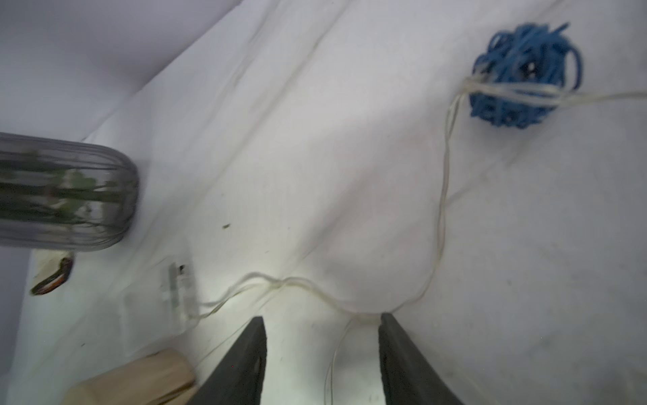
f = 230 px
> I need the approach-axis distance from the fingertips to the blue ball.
3.2cm.
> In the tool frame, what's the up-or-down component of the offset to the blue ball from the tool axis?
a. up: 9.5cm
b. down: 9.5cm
a
